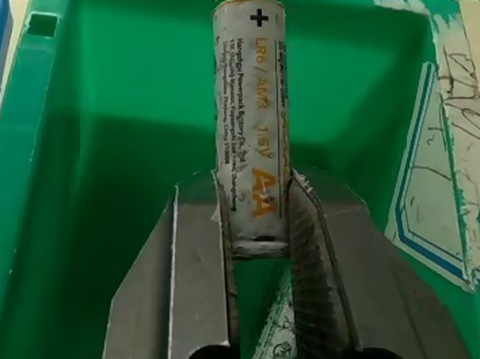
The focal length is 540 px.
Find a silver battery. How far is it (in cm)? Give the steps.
Location: (250, 146)
Edge pixels: (215, 128), (287, 126)
Size in the image = √((287 − 215)² + (128 − 126)²) = 72 px
Real size ≈ 1.3 cm
Distance from the camera = focal length × real size / size in the image = 540 × 1.3 / 72 = 9.8 cm
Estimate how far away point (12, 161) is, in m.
0.120
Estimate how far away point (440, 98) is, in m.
0.147
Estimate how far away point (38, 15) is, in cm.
14.1
